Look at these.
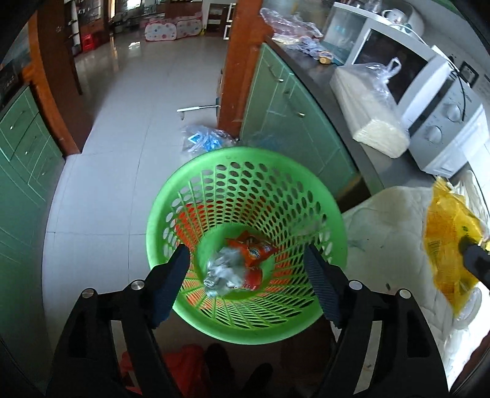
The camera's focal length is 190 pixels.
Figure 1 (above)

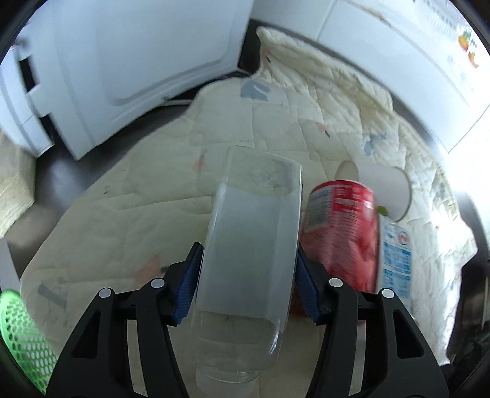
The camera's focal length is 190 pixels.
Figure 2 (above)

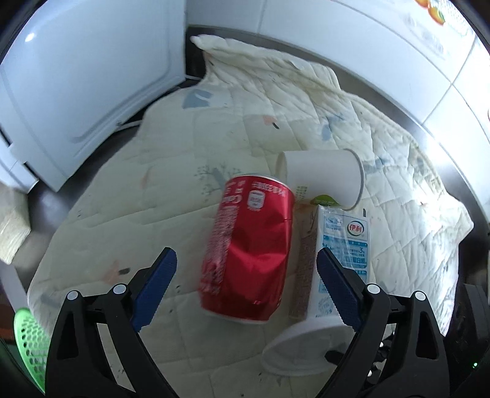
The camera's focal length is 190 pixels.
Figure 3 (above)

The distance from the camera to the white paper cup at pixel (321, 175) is 17.2 centimeters.
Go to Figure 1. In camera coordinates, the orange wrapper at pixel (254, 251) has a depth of 39.6 centimeters.
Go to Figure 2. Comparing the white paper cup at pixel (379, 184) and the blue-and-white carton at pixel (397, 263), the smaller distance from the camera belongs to the blue-and-white carton.
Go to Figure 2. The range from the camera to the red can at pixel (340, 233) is 11.3 centimeters.
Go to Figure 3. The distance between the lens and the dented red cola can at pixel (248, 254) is 11.9 centimeters.
